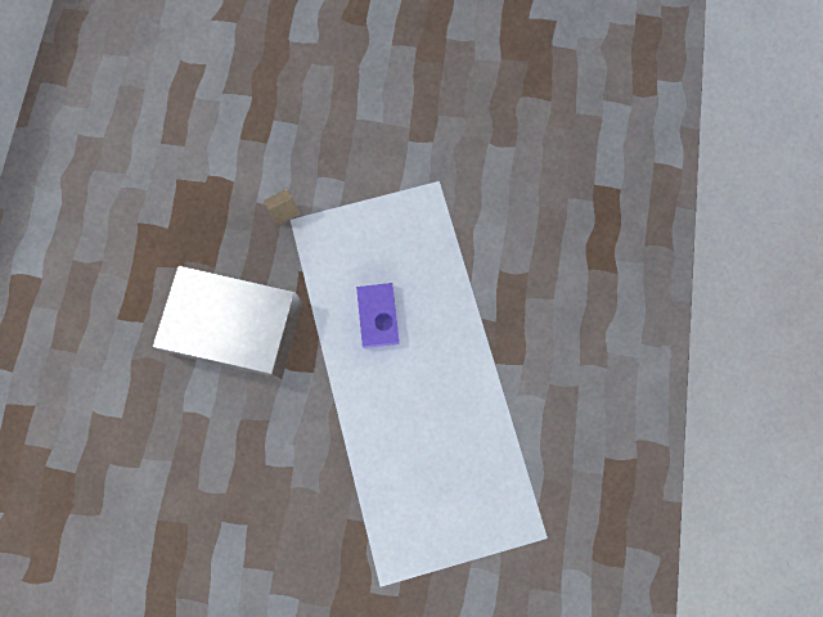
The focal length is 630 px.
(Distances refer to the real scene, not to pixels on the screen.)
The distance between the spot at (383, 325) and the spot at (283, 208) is 19.9 centimeters.
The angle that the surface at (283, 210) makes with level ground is 89°.
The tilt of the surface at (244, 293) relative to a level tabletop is 0°.
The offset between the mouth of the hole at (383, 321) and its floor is 1.5 centimeters.
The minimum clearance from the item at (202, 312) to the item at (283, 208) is 9.5 centimeters.
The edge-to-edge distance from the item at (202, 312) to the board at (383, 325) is 7.3 centimeters.
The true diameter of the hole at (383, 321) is 2.4 centimeters.
